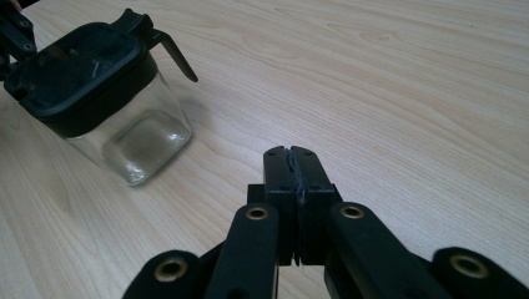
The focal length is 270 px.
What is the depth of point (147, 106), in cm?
18.1
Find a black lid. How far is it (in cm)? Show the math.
Location: (76, 82)
Opposite edges: (32, 114), (151, 25)
Span in the image = √((151 - 32)² + (114 - 25)²) = 149 px
True span ≈ 8.9 cm
Distance from the camera = focal length · true span / span in the image = 270 · 8.9 / 149 = 16.1 cm
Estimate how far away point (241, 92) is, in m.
0.254
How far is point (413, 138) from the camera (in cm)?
19.4
